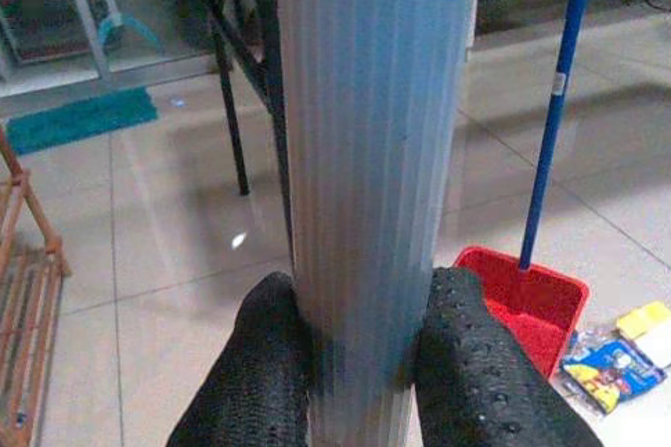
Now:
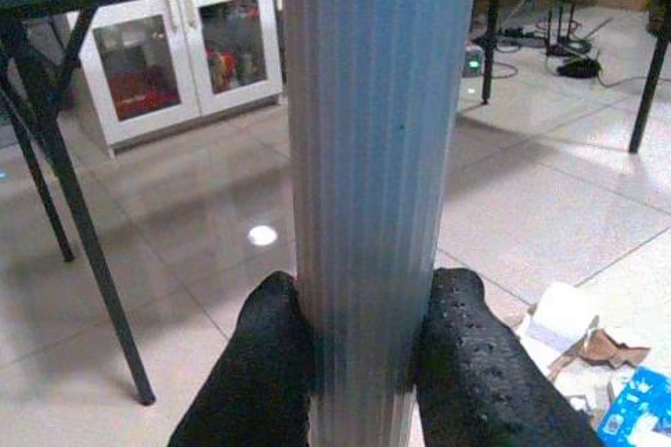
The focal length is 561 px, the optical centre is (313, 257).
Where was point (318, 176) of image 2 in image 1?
moved
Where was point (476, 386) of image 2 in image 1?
on the gripper
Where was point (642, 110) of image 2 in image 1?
out of view
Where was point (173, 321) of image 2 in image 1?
hidden
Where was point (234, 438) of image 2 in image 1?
on the gripper
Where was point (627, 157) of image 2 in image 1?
out of view
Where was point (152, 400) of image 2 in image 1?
hidden
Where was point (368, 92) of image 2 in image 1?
moved
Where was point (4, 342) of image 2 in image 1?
[183, 261]
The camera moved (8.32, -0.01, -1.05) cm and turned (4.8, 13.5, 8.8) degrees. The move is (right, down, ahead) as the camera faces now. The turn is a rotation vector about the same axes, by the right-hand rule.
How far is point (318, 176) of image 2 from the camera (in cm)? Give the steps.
Same point in image 1: it moved, so can't triangulate
Depth ≈ 6.9 cm
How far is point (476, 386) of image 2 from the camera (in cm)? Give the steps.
Same point in image 1: it moves with the camera, so can't triangulate
Depth ≈ 6.8 cm
